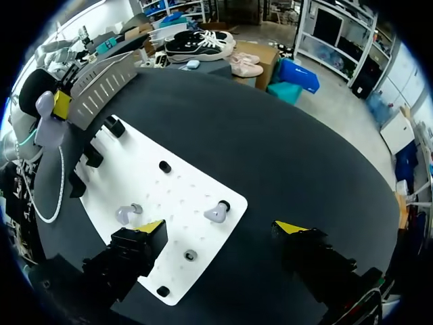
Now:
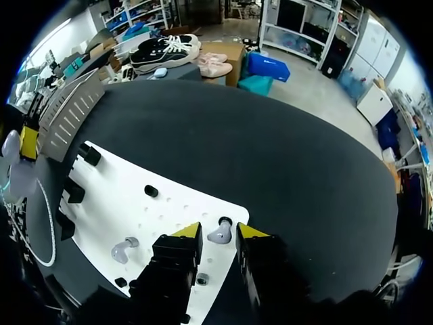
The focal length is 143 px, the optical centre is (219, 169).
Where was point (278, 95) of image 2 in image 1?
[305, 106]
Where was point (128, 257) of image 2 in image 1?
[129, 221]
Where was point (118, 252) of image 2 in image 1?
[121, 214]
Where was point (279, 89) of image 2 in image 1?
[307, 99]
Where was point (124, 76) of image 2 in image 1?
[157, 62]
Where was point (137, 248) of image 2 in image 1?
[139, 215]
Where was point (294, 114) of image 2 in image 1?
[310, 124]
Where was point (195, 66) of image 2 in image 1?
[227, 63]
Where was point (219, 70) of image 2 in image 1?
[250, 71]
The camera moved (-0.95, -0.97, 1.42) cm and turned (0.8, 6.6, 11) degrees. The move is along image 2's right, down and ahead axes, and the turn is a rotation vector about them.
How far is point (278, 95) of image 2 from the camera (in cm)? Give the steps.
Match in image 1: (305, 106)
Lens distortion: too large to triangulate
Depth by eye ~ 128.1 cm
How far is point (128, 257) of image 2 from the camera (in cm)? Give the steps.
Match in image 1: (129, 221)
Lens distortion: too large to triangulate
Depth by eye ~ 11.2 cm
